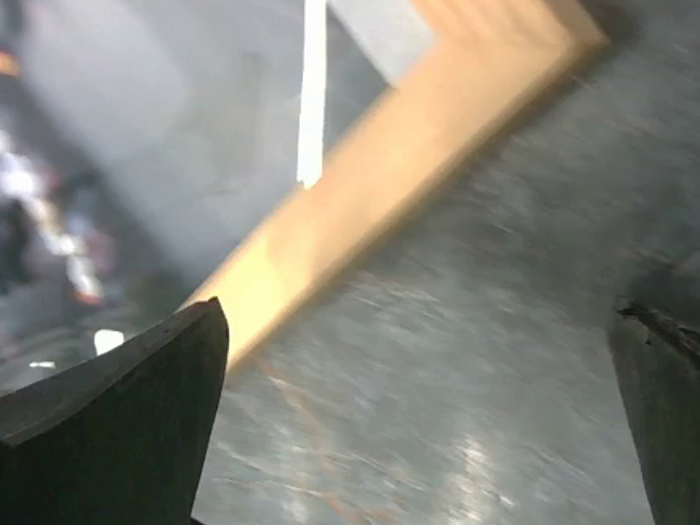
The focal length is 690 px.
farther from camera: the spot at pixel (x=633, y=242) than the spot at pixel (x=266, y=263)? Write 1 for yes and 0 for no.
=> 0
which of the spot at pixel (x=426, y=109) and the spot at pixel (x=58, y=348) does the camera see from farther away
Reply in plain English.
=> The spot at pixel (x=58, y=348) is further away.
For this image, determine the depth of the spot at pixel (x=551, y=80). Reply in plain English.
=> It's roughly 5.1 in from the lens.
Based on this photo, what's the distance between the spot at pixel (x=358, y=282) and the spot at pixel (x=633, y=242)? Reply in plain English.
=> Estimated: 3.0 in.
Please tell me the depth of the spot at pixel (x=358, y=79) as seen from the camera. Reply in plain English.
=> Its depth is about 6.6 in.
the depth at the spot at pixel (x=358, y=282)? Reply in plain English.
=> Roughly 7.4 in from the viewpoint.
